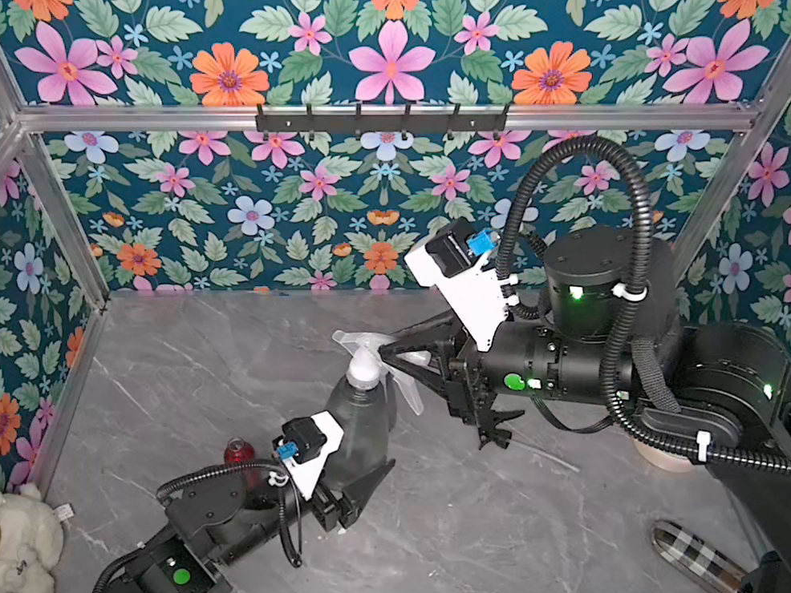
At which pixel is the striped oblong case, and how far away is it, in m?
(688, 554), 0.850 m
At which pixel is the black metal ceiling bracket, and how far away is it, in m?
(309, 122), 0.936 m
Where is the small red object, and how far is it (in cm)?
(237, 453), 87.1 cm
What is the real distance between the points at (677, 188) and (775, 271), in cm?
22.9
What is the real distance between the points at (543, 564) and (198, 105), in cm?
89.6
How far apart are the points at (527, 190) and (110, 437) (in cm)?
88.0
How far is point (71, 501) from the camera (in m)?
0.938
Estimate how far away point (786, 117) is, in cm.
92.1
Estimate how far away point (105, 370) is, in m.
1.106
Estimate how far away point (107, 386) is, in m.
1.095
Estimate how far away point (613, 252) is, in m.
0.356
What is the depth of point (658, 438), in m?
0.372
